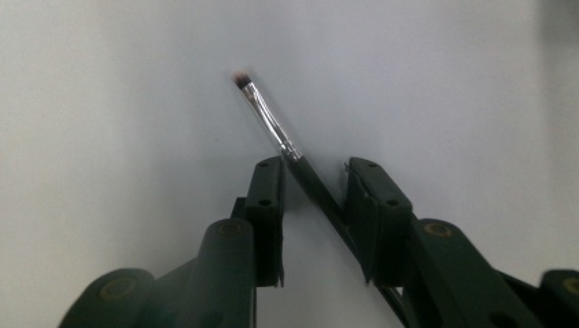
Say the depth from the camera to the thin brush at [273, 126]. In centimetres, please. approx. 10.5cm
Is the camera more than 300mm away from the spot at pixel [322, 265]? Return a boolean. false
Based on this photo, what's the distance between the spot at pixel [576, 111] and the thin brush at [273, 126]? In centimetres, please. approx. 10.4cm
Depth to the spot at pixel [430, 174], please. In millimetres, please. approx. 107mm
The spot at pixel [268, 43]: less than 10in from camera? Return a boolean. true
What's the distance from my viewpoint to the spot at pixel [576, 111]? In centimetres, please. approx. 10.1cm
